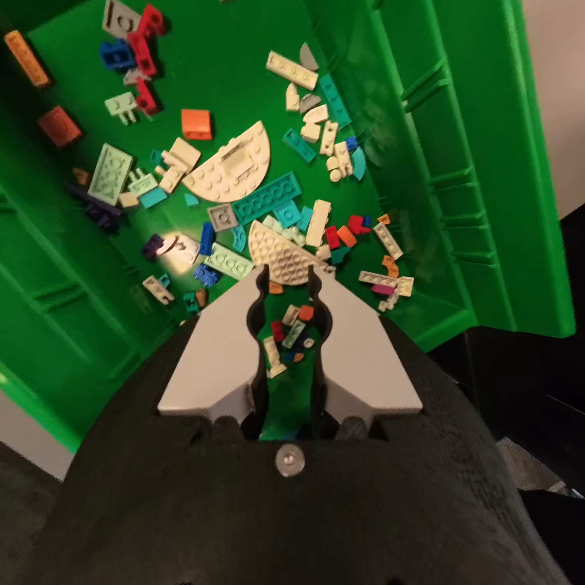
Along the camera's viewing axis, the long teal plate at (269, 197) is 17.2 centimetres out.
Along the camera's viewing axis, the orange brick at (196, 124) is 15.1 centimetres out.
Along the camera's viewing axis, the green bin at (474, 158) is 11.4 centimetres out.
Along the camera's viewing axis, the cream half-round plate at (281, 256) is 18.1 centimetres out.
